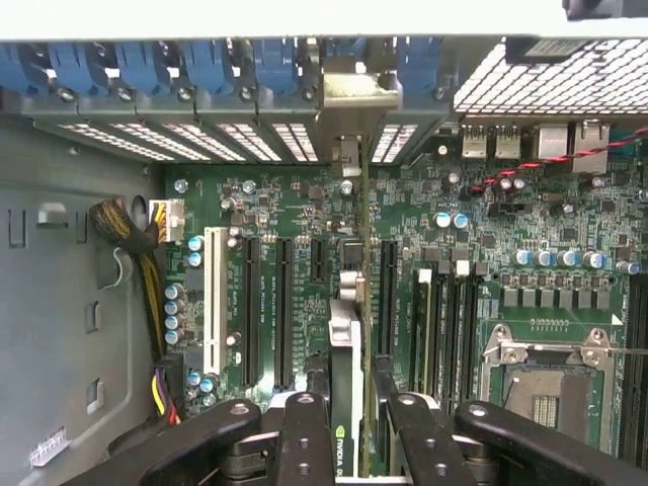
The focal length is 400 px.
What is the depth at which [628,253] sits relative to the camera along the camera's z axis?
0.23 meters

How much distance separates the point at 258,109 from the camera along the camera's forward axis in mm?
129

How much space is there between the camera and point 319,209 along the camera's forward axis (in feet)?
0.78

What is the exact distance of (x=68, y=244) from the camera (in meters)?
0.17

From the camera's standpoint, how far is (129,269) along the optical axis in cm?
20.3

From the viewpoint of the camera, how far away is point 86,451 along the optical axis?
18.5 cm

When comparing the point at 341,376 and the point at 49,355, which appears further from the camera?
the point at 49,355

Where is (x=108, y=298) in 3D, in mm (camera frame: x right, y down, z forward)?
(-108, 25, 200)

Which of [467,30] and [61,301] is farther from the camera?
[61,301]

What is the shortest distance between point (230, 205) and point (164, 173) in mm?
47

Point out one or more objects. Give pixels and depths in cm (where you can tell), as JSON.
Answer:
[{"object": "gpu", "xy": [348, 349]}, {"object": "motherboard", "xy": [274, 201], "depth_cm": 23.8}]

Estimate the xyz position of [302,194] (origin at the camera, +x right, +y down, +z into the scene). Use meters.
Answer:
(-0.012, -0.031, 0.236)

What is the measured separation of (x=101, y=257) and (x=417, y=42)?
0.17m

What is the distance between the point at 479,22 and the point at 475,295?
0.566 feet

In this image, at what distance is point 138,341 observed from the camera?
227 millimetres

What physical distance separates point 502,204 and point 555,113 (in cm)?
5.1

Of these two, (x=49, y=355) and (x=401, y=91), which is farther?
(x=49, y=355)

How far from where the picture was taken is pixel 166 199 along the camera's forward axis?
0.24m
